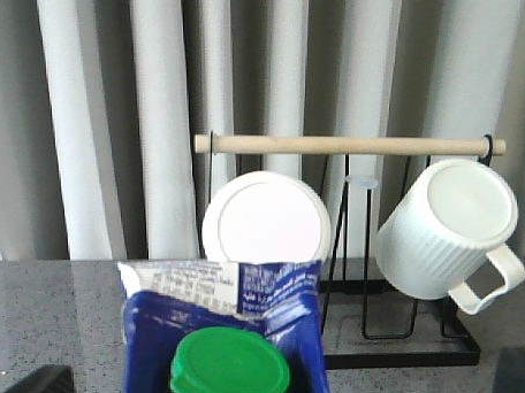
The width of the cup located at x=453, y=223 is 0.10 m.
